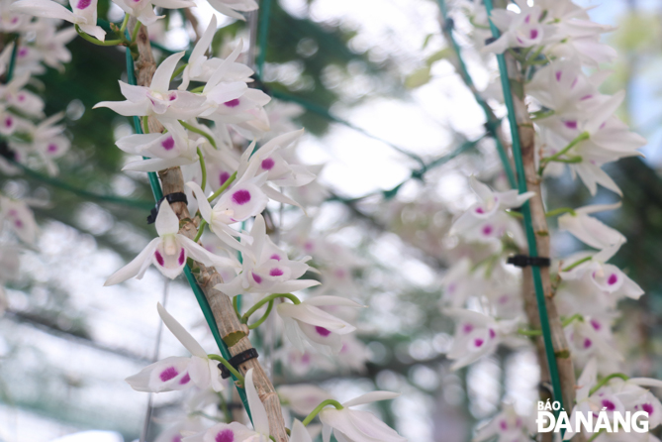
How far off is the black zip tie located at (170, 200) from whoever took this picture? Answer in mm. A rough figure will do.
Approx. 391 millimetres

